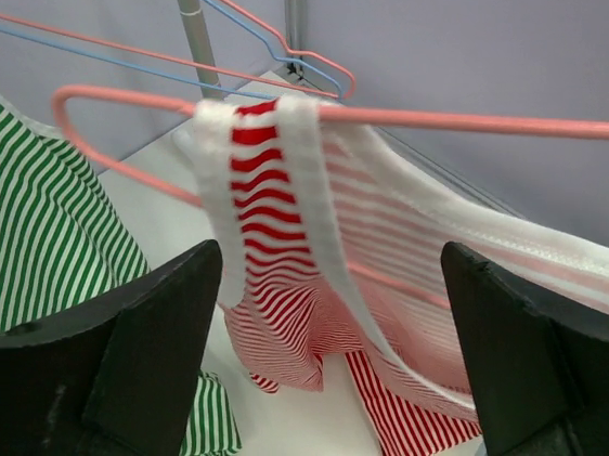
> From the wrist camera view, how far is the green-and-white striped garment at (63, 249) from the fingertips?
38.8 cm
